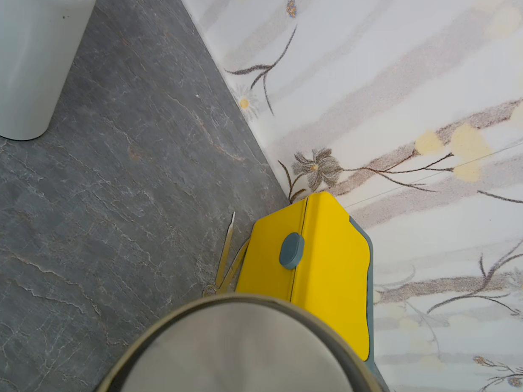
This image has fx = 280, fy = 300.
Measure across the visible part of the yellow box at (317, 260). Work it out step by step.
Real span ≈ 19.6 cm
Edge pixels: (254, 226), (372, 290)
Span in the image = √((372 − 254)² + (290 − 226)²) = 134 px
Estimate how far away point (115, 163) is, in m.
0.356
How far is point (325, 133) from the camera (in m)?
0.538
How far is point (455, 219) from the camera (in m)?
0.483
